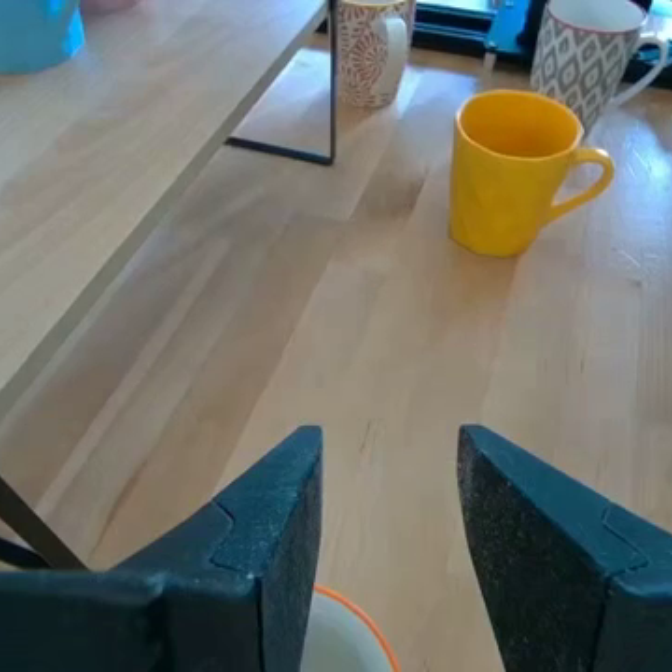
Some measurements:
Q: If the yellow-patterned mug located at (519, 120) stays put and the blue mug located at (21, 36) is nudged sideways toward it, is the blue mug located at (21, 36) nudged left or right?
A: Right
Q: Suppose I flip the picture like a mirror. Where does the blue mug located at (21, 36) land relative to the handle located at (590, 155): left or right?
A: Right
